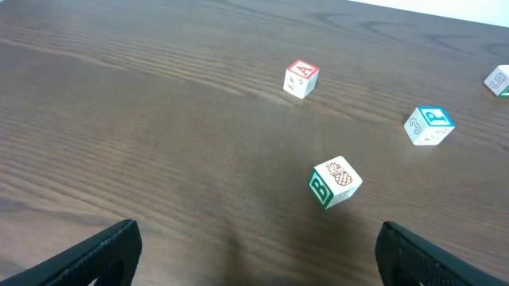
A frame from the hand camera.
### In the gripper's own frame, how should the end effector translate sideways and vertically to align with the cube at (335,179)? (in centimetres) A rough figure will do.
right by 7 cm, then down by 5 cm

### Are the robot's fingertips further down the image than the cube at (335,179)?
yes

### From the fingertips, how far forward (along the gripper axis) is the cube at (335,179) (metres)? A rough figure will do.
about 0.11 m

